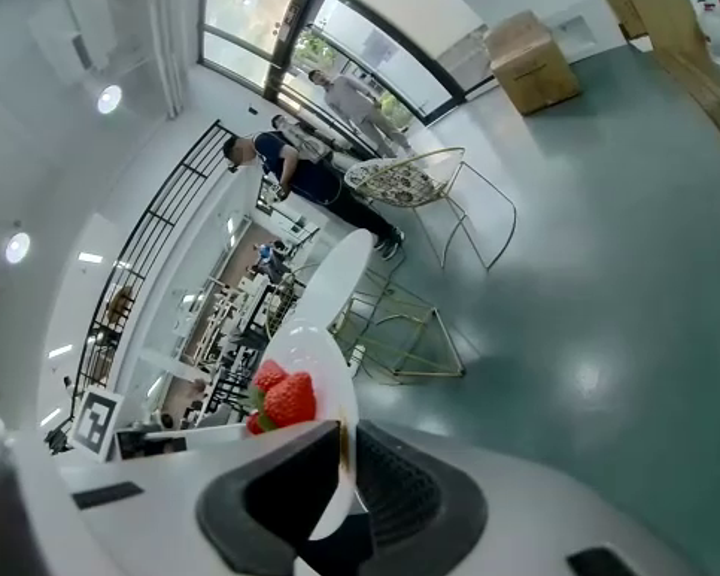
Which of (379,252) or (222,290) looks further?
(222,290)

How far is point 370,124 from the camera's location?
2871 millimetres

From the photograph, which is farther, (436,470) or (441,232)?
(441,232)

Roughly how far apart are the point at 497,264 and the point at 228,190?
5.251m

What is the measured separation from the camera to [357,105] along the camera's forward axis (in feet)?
8.709

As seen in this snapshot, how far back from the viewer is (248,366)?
380.1 centimetres

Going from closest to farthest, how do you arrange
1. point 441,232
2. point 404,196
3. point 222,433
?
point 222,433 → point 404,196 → point 441,232

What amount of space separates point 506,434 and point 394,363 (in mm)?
711

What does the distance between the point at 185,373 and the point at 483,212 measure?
5275 mm

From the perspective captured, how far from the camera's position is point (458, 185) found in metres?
1.715

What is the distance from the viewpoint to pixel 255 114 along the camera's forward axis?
3.749 m

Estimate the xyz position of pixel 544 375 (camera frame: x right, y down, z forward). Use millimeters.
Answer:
(657, 289, 630)

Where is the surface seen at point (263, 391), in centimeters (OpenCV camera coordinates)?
(-6.2, 6.6, 12.7)

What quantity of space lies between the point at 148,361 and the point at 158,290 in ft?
4.690

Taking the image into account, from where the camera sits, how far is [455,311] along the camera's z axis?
43.94 inches

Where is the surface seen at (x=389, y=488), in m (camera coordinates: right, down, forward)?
(0.013, 0.079, 0.069)

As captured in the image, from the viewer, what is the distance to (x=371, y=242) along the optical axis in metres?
0.698

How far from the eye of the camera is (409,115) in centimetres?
319.7

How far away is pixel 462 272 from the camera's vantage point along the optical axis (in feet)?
4.006

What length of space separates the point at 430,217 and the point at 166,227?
4.810m

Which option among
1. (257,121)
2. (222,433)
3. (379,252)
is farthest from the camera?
(257,121)

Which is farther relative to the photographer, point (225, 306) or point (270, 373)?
point (225, 306)

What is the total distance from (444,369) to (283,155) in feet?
5.473
